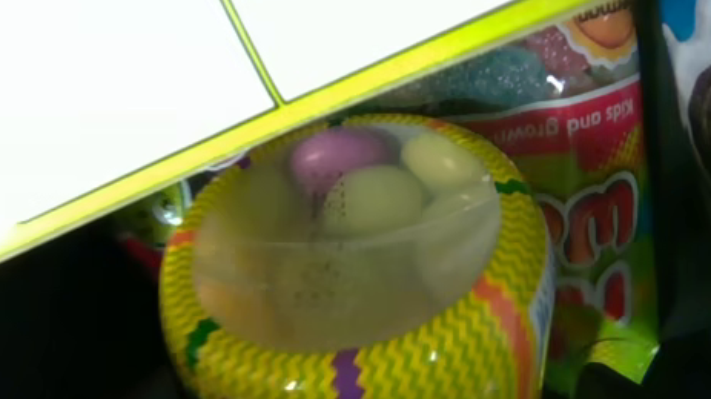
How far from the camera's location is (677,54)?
3.51 inches

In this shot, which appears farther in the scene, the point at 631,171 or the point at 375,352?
the point at 631,171

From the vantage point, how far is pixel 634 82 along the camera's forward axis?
0.09m

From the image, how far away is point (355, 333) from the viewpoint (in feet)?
0.23

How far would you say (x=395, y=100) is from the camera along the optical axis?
0.10 meters

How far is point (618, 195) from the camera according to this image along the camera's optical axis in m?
0.10

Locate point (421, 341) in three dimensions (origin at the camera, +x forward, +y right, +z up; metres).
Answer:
(0.069, 0.009, -0.020)

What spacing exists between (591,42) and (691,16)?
0.055 feet

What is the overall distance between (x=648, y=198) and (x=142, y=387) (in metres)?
0.10

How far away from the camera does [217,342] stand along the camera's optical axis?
0.245 ft

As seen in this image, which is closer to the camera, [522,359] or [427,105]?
[522,359]

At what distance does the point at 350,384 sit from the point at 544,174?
0.183 ft

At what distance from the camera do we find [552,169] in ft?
0.31

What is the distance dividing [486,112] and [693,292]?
6.4 centimetres

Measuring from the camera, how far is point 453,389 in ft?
0.22

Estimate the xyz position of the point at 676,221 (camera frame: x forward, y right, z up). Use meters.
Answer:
(0.103, 0.068, -0.005)

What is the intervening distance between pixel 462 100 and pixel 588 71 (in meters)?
0.02

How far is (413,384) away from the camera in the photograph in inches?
2.65

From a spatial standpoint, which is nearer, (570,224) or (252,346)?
(252,346)

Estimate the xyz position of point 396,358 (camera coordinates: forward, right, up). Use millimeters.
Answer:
(68, 6, -22)
